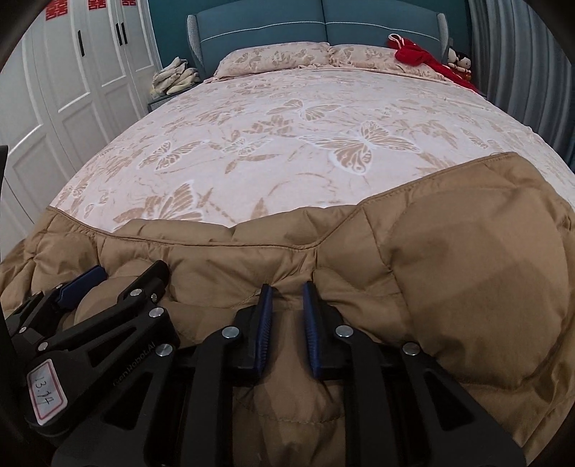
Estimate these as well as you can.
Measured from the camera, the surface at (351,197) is 19.5 centimeters away.
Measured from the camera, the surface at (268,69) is 94.6 centimeters away.
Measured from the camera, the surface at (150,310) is 7.9 centimeters away.
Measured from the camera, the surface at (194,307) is 10.9 centimeters away.
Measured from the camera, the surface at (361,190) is 20.0 centimeters away.
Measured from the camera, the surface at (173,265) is 13.0 centimeters away.
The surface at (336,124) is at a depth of 31.9 centimeters.
